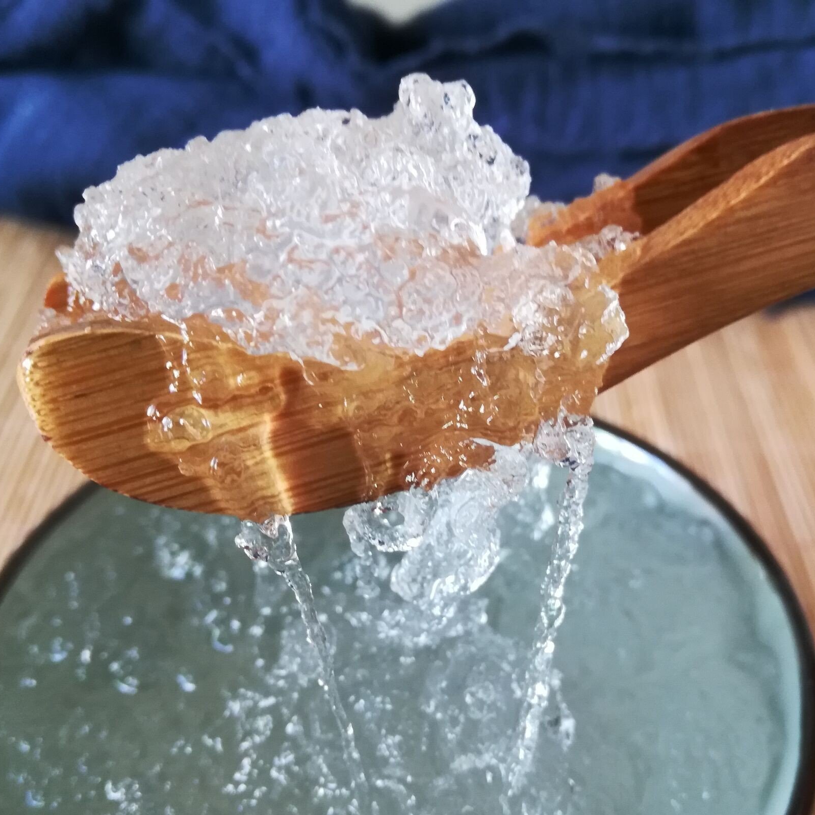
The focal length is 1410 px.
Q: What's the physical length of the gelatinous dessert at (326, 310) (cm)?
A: Approx. 7.5 centimeters.
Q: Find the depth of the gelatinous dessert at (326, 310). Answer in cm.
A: Approx. 18.0 centimeters.
